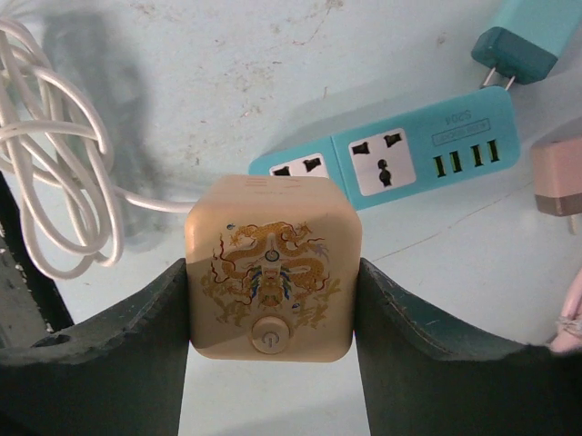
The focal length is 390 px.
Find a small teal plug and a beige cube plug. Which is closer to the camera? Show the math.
Small teal plug: at (521, 44), depth ≈ 21.7 cm
Beige cube plug: at (272, 226), depth ≈ 12.0 cm
Comparison: 12.0 < 21.7
Answer: beige cube plug
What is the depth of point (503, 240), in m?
0.265
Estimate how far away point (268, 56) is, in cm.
25.6
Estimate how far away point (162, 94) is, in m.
0.268
